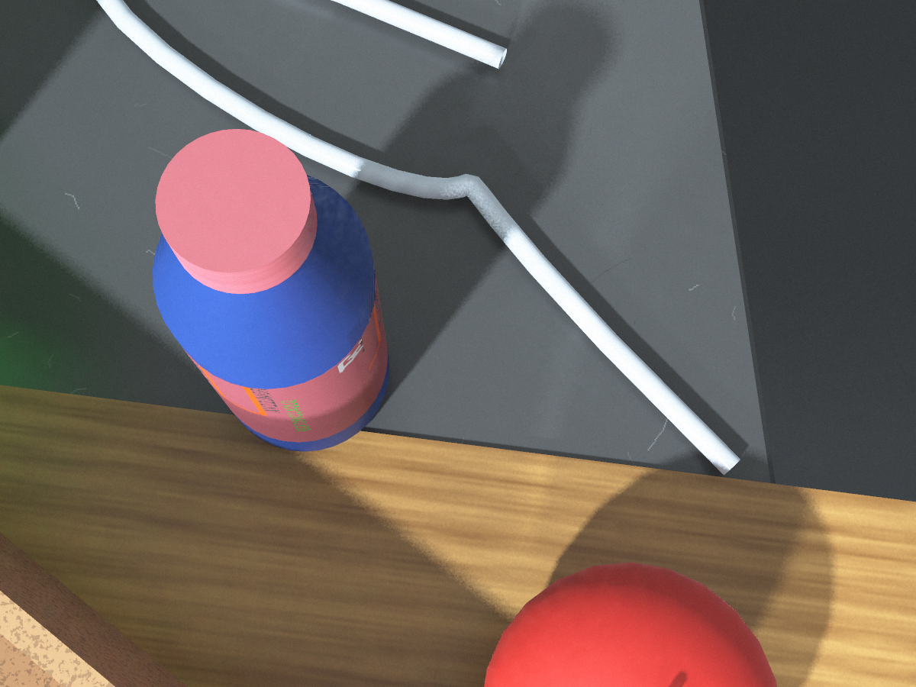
**Question:** Please estimate how far the spot at (x=105, y=644) lies from the bottle at (x=270, y=290).
A. 11.5 centimetres B. 5.9 centimetres
**Answer:** A

**Question:** What's the z-distance of the bottle at (x=270, y=290) from the camera?
A. 24.4 centimetres B. 12.7 centimetres C. 6.6 centimetres
**Answer:** A

**Question:** From this vantage point, how far off is the spot at (x=105, y=644)?
A. 59.9 centimetres B. 30.1 centimetres C. 119.1 centimetres
**Answer:** B

**Question:** Which of the spot at (x=867, y=665) and the spot at (x=246, y=390) is at the front, depth-wise?
A. the spot at (x=246, y=390) B. the spot at (x=867, y=665)
**Answer:** A

**Question:** What's the depth of the spot at (x=264, y=272) in this frame?
A. 76.1 centimetres B. 51.1 centimetres C. 23.1 centimetres D. 34.4 centimetres
**Answer:** C

**Question:** Need the camera-distance difference: the spot at (x=853, y=95) minus the spot at (x=596, y=317).
A. 74.7 centimetres B. 43.7 centimetres
**Answer:** A

**Question:** Checking: how far is the spot at (x=254, y=17) from my camera right now?
A. 18.9 centimetres B. 81.9 centimetres C. 39.3 centimetres
**Answer:** C

**Question:** Q: distance between the spot at (x=254, y=17) and the spot at (x=867, y=665)?
A. 27.6 centimetres B. 47.2 centimetres
**Answer:** A

